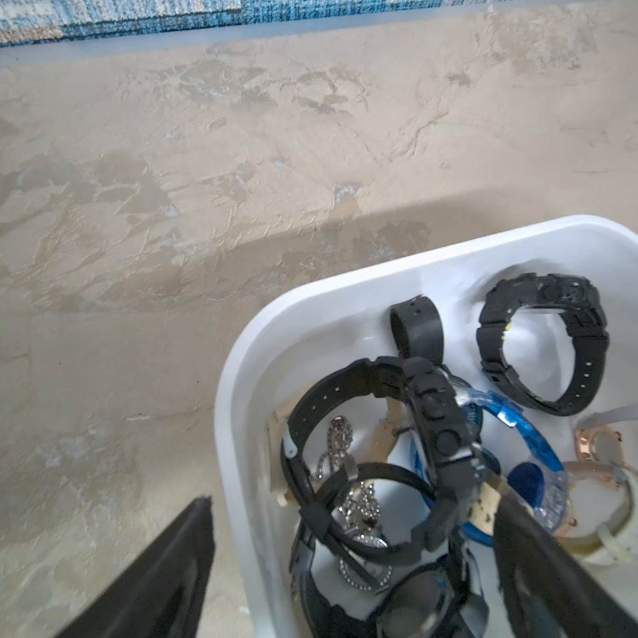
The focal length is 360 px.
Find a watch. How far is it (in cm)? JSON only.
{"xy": [565, 293], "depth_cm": 19.1}
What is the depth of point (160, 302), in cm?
19.9
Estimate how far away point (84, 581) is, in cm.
15.4
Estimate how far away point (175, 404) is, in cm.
18.4
